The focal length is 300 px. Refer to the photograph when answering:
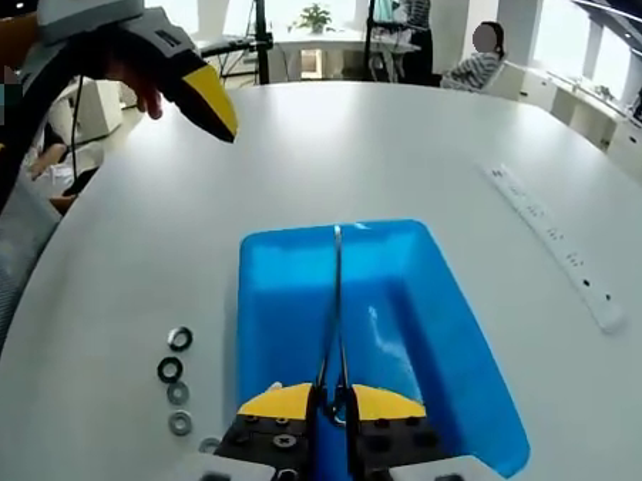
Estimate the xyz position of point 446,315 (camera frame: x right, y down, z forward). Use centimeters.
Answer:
(7.3, 4.4, 16.2)

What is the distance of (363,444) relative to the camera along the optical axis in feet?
0.216

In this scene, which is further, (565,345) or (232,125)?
(565,345)

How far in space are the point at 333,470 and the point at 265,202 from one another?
245mm

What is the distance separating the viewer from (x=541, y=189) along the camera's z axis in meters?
0.340

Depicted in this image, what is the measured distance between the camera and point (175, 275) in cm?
22.9

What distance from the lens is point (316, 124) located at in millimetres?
460

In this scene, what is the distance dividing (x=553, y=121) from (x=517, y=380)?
88.5 centimetres

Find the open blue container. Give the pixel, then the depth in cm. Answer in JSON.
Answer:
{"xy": [426, 332], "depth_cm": 18.1}

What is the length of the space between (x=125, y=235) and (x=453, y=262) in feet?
1.042

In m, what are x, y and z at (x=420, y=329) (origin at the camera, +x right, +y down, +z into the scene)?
(0.066, 0.059, 0.186)

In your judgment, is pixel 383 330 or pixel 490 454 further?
pixel 383 330

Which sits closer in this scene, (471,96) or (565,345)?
(565,345)

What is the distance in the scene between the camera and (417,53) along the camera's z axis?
1.931 meters

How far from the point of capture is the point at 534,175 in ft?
1.211

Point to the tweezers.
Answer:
[336, 303]

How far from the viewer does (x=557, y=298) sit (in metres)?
0.206

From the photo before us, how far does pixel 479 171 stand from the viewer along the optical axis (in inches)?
14.30

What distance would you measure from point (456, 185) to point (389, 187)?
0.088 m
